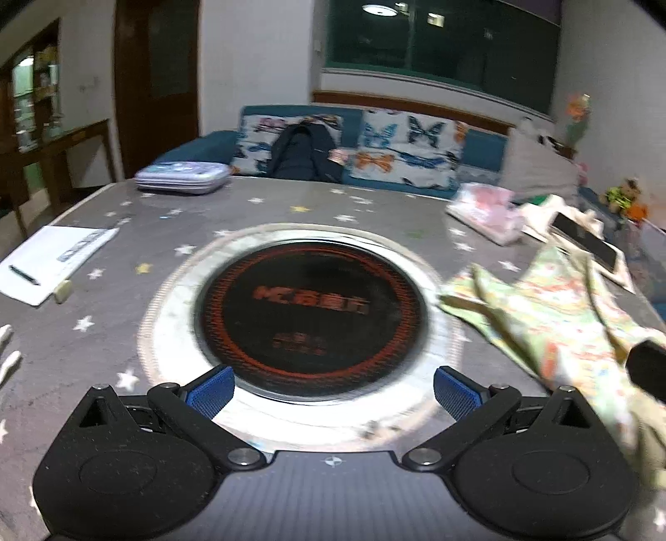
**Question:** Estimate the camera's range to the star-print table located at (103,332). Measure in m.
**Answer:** 0.24

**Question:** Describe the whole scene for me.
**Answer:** A black two-jawed gripper with blue pads reaches over a table whose grey surface is printed with stars and has a round black panel in the middle. Papers with a pen, a crumpled patterned cloth and other small items lie around the panel. Behind it is a blue sofa with butterfly-print cushions and a dark bag, below a dark window.

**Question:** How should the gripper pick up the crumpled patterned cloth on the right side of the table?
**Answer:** Pinch a raised fold of the fabric between the jaws and lift it gently so it doesn't drag other things along.

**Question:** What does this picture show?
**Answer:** It shows a robot gripper in front of a cluttered table in a living space, with a sofa and cushions in the background.

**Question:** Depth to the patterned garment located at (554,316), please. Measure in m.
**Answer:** 0.27

